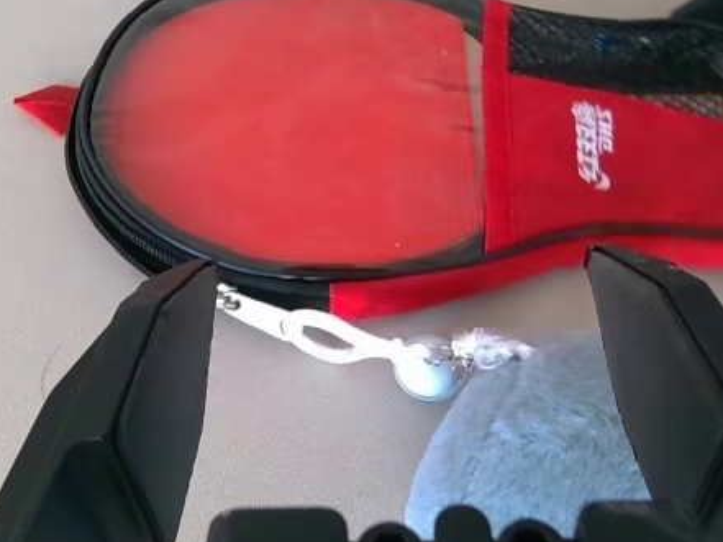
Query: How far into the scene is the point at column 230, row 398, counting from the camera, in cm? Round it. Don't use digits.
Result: twenty-one centimetres
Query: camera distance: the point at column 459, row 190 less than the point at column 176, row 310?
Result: no
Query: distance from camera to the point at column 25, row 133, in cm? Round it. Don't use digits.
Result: twenty-five centimetres
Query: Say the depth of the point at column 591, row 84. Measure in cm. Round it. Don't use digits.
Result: twenty-eight centimetres
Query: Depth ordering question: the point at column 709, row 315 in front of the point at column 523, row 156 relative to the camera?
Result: yes
